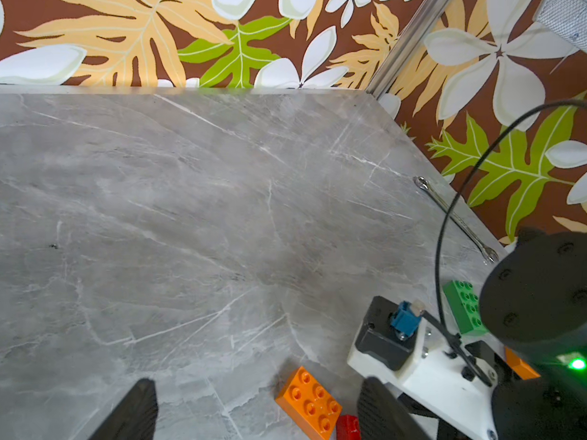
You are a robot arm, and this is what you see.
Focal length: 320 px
1. With col = 1 - int(2 * x / width), which index would the green brick located at <458, 291> get, column 0 or column 1?
column 0
2. If a divider were set up midway between the green brick located at <458, 291> and the small orange block located at <305, 401>, which compartment would the green brick located at <458, 291> end up in, from the camera's view: left or right?
right
3. Which is safer from a crop that removes the bottom part of the photo, the green brick located at <458, 291> or the small orange block located at <305, 401>?
the green brick
4. To get the small orange block located at <305, 401> farther from the gripper, should someone slide it left or right in the camera image?
right
